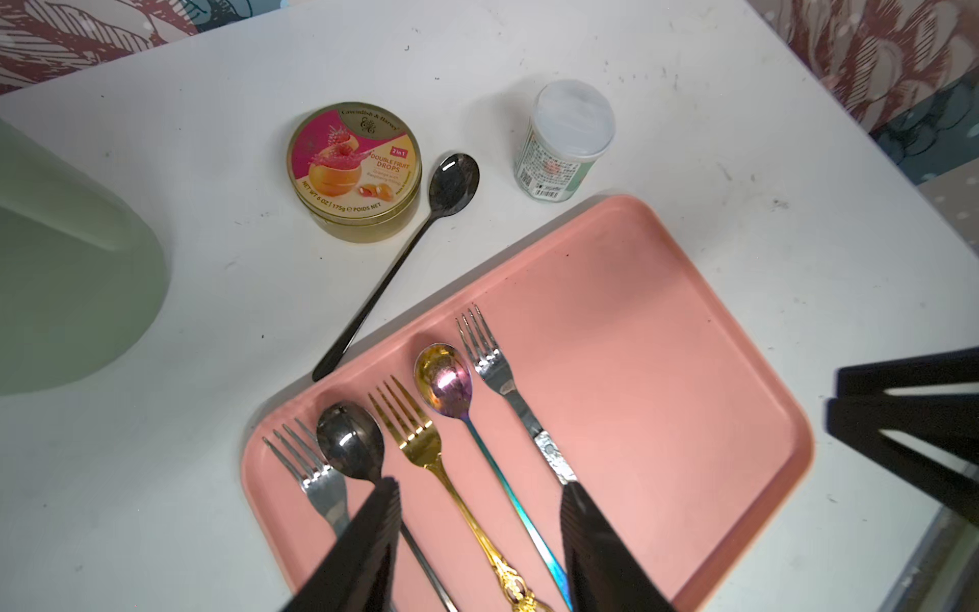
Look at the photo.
How much space is there between your fingertips and the silver fork at [487, 358]? Give it in metres. No need to be exact. 0.18 m
How much space is there between your fingertips and the pink tray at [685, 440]? Give it in metres. No need to be exact. 0.25 m
How much space is there between your fingertips and the small jar at [572, 120]? Give it in metres. No need to be exact. 0.25 m
